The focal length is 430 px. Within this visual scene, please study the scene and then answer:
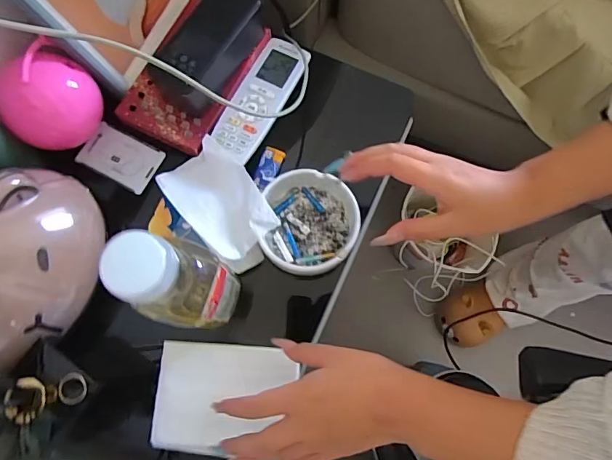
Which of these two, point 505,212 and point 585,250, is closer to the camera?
point 505,212

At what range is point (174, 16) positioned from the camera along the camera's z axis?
499mm

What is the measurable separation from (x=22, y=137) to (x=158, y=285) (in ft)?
0.921

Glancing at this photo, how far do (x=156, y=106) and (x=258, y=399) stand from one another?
316mm

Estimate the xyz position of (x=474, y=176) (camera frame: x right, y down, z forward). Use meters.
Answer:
(0.129, -0.041, 0.331)

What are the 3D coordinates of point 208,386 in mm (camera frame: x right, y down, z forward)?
(-90, 145, 402)

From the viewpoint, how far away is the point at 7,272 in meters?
0.388

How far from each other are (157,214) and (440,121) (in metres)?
0.518

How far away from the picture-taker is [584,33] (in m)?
0.492

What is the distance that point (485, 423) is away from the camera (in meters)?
0.254

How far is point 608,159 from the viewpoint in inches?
12.04

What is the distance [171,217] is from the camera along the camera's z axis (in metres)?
0.448

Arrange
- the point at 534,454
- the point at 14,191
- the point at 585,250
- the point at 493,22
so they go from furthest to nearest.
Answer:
the point at 585,250 > the point at 493,22 > the point at 14,191 > the point at 534,454

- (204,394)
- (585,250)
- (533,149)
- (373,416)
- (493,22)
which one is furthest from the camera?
(533,149)

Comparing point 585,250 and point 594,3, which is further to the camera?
point 585,250

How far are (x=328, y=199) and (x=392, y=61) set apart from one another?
36.6cm

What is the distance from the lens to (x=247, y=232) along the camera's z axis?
1.400 feet

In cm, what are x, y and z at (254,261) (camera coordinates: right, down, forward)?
(-5.1, 3.2, 43.3)

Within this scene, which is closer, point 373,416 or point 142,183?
point 373,416

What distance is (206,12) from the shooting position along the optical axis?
1.554 ft

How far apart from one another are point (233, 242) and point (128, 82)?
22.2 cm

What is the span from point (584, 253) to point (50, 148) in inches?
26.11

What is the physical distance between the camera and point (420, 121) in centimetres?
76.0
